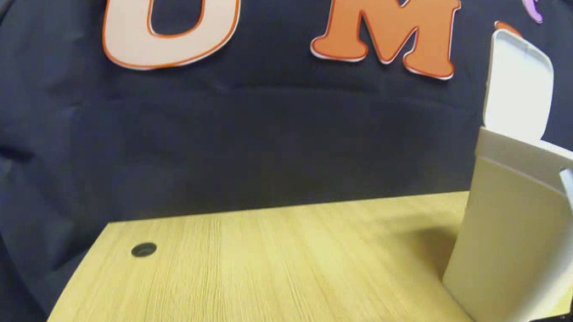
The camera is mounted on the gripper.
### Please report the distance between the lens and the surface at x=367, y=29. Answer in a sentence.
Relative to the camera, the surface at x=367, y=29 sits at a depth of 47.5 cm.

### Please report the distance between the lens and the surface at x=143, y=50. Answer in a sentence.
Relative to the camera, the surface at x=143, y=50 sits at a depth of 39.7 cm.

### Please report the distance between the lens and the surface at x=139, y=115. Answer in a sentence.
Relative to the camera, the surface at x=139, y=115 sits at a depth of 44.4 cm.

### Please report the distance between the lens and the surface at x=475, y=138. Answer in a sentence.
Relative to the camera, the surface at x=475, y=138 sits at a depth of 64.2 cm.

